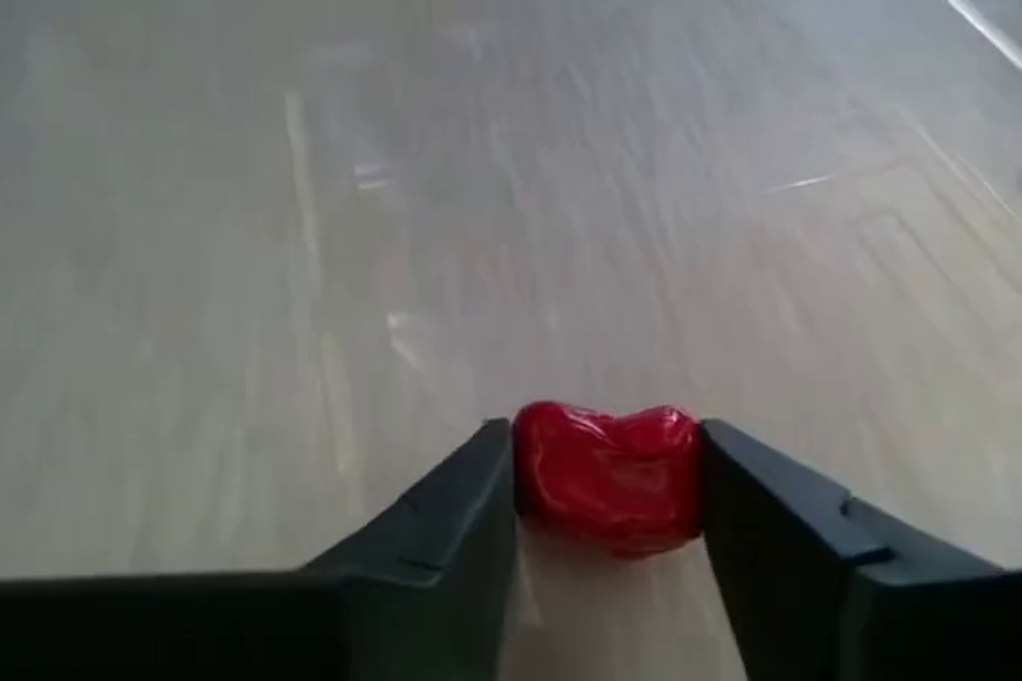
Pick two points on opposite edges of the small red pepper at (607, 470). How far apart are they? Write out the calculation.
Real span ≈ 2.1 cm
Endpoints: (607, 415), (607, 549)
Span in pixels = 549 - 415 = 134 px
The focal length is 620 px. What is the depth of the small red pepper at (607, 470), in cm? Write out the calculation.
Depth = focal length × real span / span in pixels = 620 × 2.1 / 134 = 9.7 cm
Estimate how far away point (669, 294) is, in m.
0.144
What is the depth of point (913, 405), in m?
0.133
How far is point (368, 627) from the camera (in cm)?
3.9
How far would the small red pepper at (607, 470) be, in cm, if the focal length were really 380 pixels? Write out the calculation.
Depth = focal length × real span / span in pixels = 380 × 2.1 / 134 = 6.0 cm
